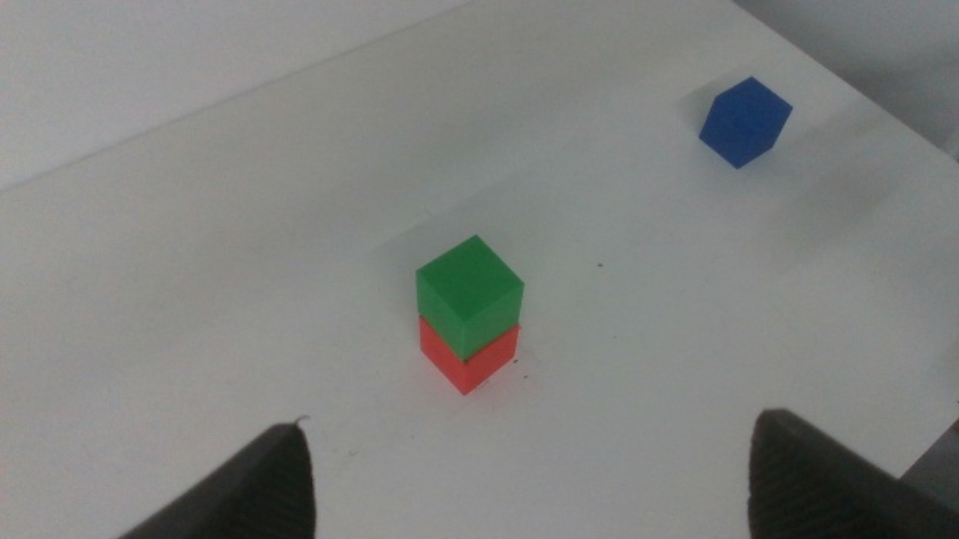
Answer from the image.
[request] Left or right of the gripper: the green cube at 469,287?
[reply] Left.
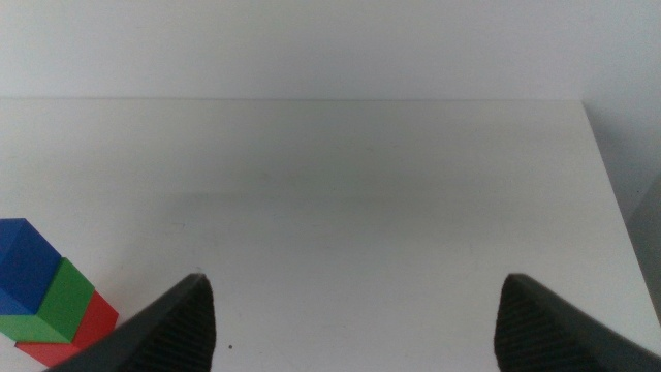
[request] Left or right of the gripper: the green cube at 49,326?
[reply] Left.
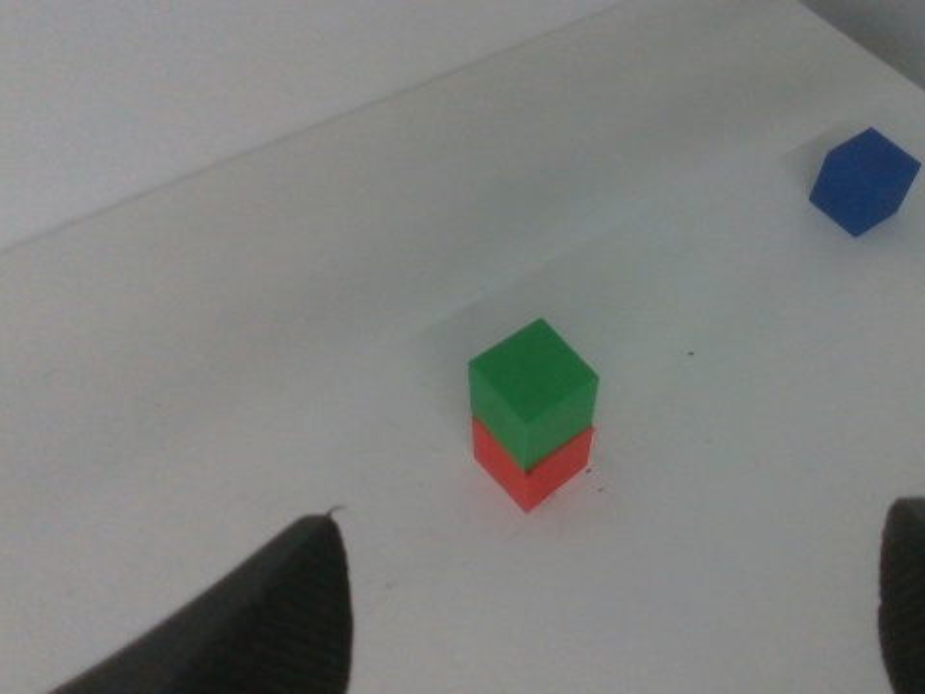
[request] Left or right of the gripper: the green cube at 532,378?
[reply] Left.
